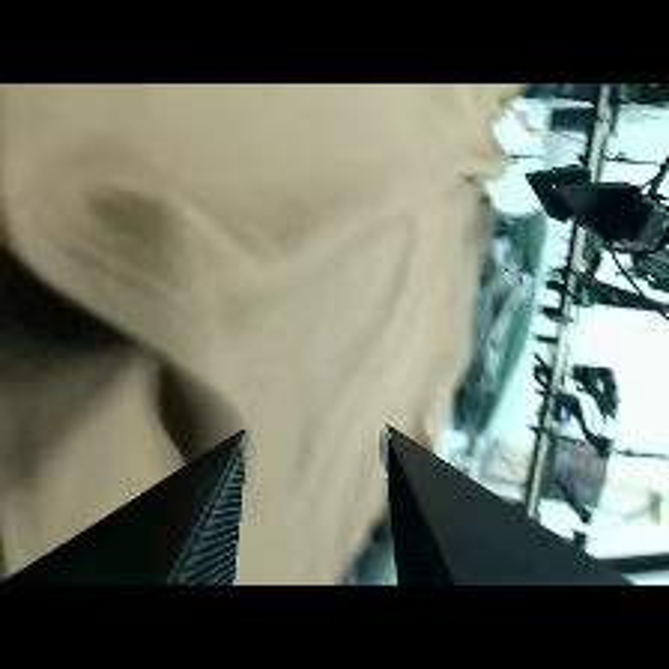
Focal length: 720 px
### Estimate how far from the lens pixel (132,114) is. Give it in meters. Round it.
Close to 0.22 meters.

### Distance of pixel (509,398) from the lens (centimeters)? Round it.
It's about 99 centimeters away.

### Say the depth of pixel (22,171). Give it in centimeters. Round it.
That's 19 centimeters.

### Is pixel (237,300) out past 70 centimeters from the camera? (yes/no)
no

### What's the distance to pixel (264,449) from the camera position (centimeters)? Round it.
36 centimeters from the camera.

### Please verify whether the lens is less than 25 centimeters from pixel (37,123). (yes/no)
yes

